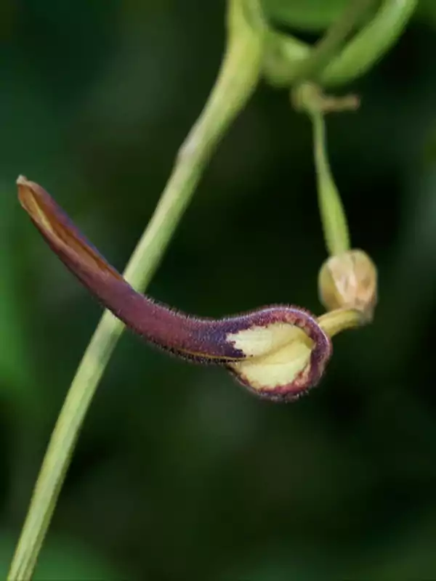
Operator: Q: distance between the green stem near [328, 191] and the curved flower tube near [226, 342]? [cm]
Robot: Around 3.1 centimetres.
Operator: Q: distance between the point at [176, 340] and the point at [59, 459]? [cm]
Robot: Around 1.4 centimetres.
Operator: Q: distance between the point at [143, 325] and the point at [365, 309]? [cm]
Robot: Around 2.6 centimetres.
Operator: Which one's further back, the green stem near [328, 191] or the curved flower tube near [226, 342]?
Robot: the green stem
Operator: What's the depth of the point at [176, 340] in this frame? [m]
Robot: 0.113 metres from the camera.
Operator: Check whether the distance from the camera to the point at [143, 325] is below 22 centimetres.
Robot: Yes.
